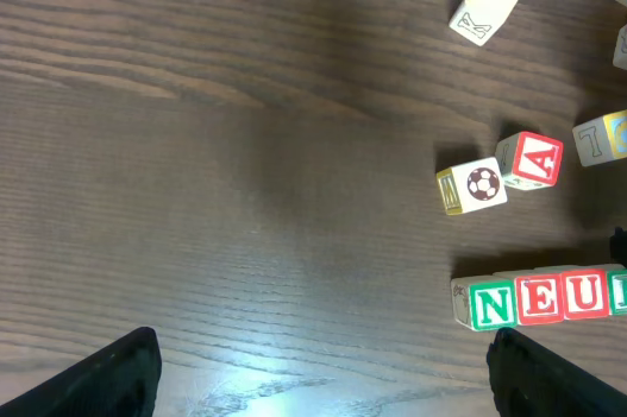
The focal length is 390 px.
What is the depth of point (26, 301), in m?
0.252
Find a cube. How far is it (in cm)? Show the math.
Position in the image: (613, 137)
Opposite edges: (607, 114), (619, 158)
Apparent span = sqrt((619 - 607)**2 + (158 - 114)**2) = 46 px
True span ~ 2.9 cm
Depth = focal length * true span / apparent span = 390 * 2.9 / 46 = 24.6 cm
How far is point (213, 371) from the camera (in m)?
0.256
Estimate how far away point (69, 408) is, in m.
0.065
